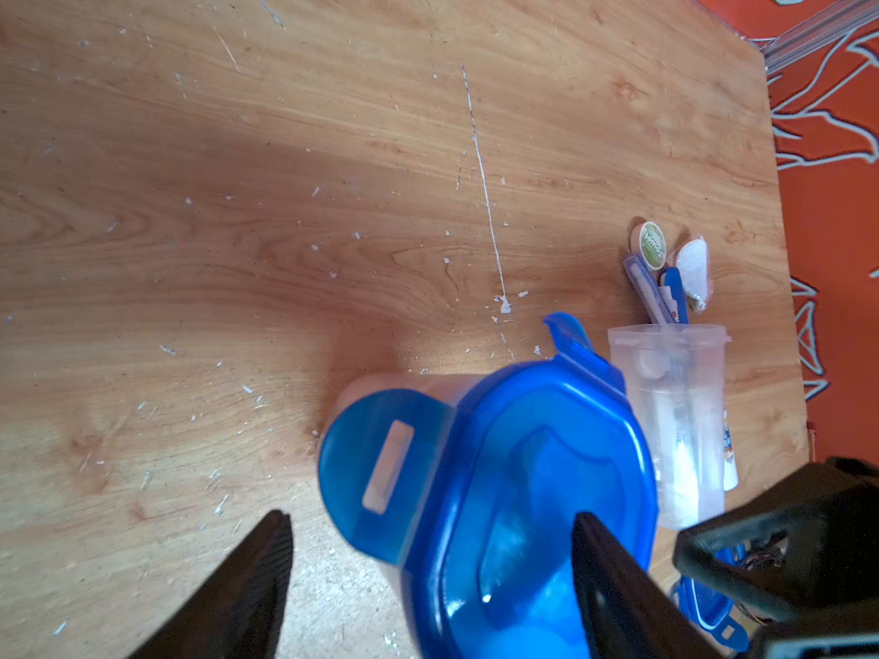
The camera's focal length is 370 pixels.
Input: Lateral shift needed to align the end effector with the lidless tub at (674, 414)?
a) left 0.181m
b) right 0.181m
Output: b
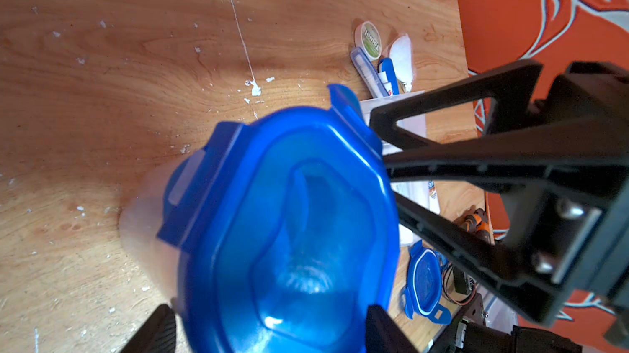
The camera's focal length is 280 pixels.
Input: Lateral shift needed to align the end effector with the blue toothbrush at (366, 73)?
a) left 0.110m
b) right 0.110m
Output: b
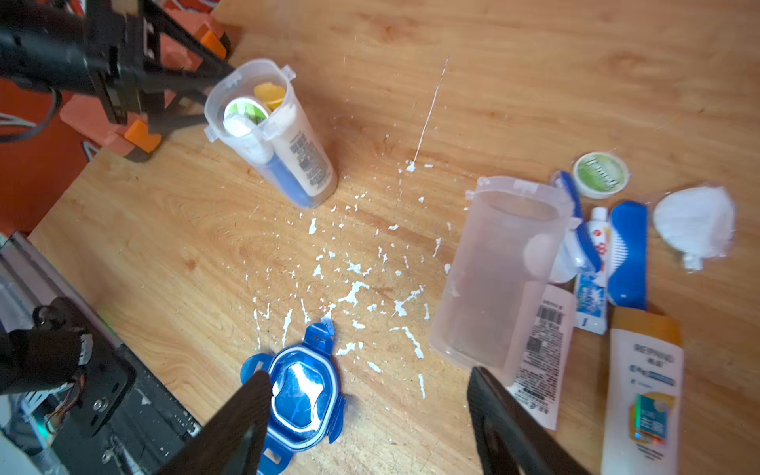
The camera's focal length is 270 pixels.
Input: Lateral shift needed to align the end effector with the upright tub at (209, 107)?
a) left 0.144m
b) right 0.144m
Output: a
